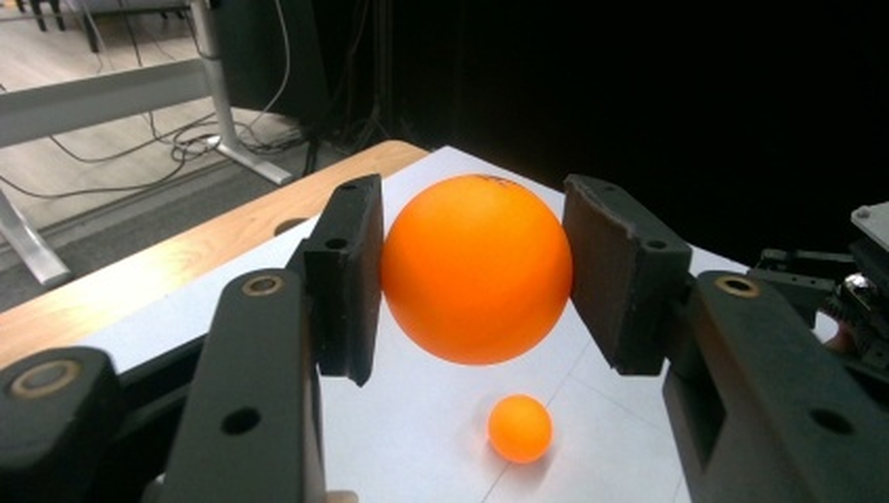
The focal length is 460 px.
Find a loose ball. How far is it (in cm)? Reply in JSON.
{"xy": [518, 428], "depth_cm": 27.1}
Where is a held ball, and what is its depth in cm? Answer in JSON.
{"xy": [476, 271], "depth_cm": 9.0}
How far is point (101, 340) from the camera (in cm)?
33.9
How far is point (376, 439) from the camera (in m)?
0.29
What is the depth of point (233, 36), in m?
1.79
